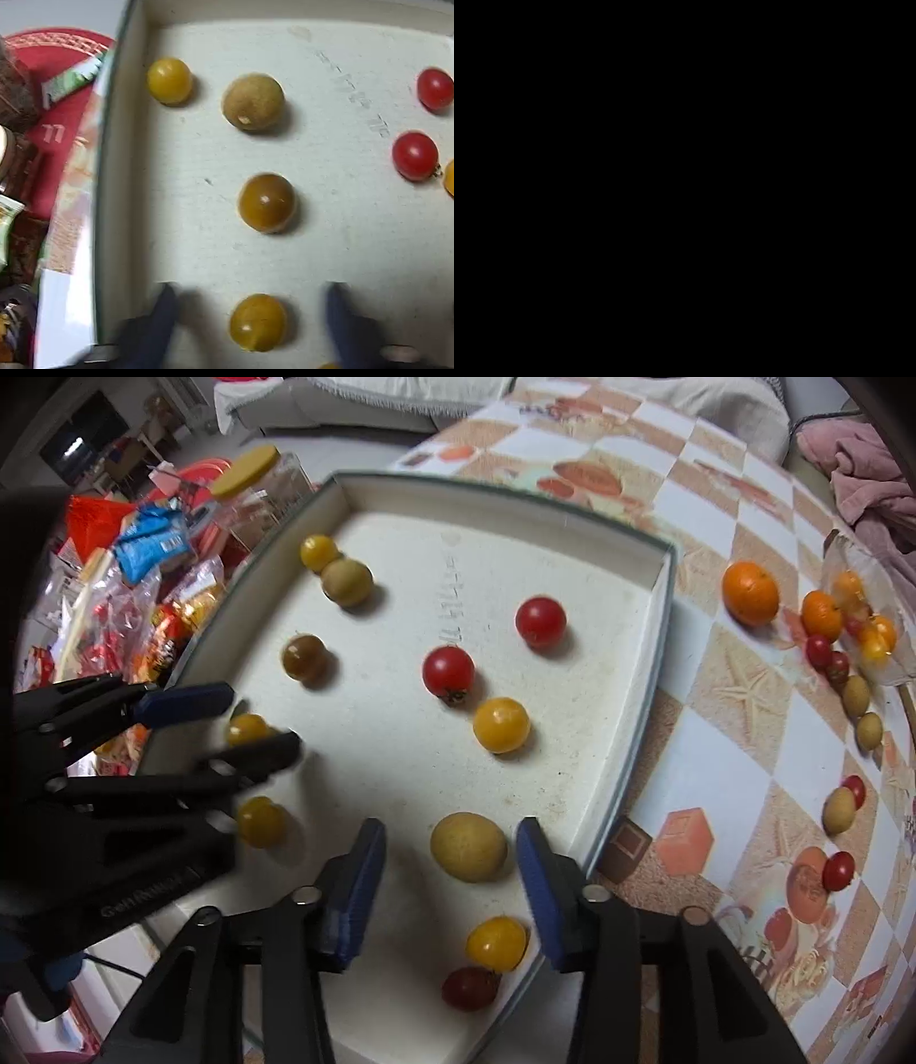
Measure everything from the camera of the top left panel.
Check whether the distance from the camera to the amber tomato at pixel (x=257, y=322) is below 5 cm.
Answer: no
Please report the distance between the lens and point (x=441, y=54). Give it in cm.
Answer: Looks like 17.0 cm.
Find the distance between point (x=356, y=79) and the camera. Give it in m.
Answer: Around 0.161 m.
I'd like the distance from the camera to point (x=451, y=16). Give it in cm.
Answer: Roughly 16.0 cm from the viewpoint.
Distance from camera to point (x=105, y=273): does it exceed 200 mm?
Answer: no
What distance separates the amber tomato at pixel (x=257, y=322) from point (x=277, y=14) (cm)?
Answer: The distance is about 16.3 cm.
